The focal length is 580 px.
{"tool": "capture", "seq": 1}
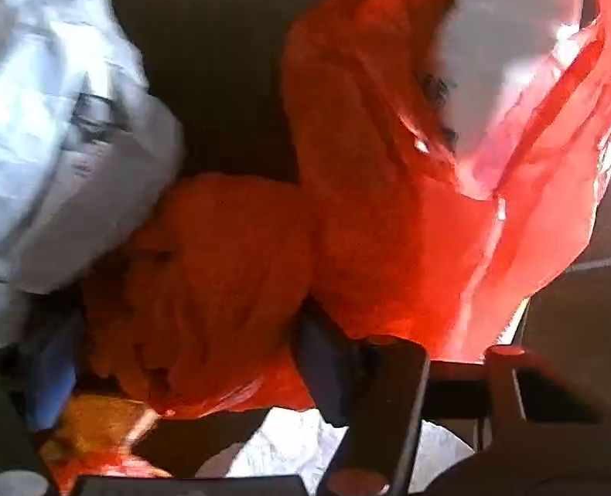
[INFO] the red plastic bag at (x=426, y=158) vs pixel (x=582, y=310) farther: pixel (x=582, y=310)
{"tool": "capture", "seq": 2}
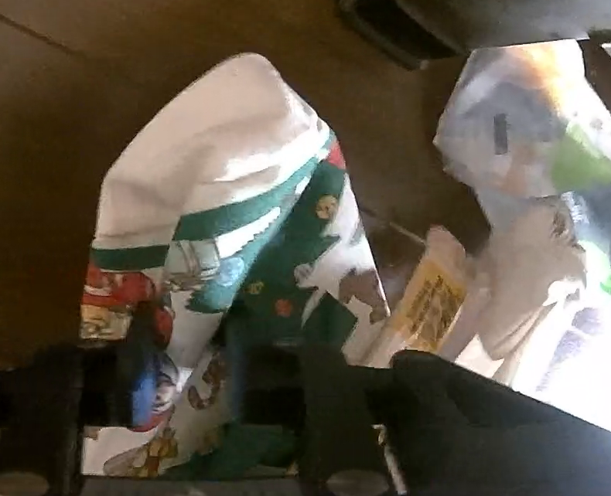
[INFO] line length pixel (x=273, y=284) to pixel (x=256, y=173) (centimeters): 3
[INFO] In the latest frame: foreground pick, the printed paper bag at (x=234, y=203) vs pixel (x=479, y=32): printed paper bag at (x=234, y=203)
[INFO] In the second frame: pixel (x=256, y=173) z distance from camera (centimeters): 12
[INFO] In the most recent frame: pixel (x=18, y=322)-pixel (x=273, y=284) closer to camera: pixel (x=273, y=284)
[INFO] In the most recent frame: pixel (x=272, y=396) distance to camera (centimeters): 10
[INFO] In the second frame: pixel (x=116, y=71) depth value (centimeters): 15
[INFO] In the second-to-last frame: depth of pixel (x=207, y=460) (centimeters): 21
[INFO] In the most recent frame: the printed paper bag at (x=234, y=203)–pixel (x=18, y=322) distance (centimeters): 9
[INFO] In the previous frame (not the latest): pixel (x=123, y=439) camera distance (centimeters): 18
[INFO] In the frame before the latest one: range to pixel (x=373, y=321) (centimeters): 14
